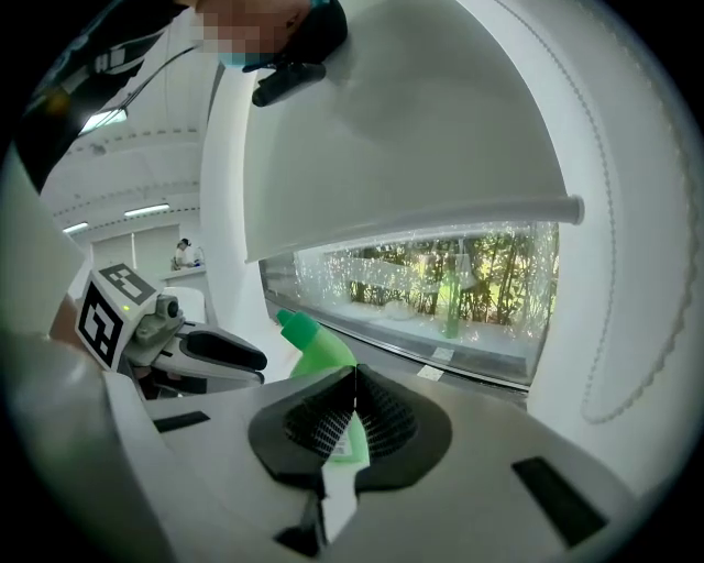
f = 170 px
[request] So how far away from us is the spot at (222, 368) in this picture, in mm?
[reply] 117 millimeters
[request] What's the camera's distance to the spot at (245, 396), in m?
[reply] 0.056 meters
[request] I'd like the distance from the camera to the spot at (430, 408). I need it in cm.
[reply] 5.5 centimeters
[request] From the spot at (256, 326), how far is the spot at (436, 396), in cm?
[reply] 75.9 centimeters
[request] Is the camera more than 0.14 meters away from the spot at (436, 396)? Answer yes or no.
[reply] No
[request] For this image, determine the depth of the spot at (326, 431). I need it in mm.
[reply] 71 millimeters
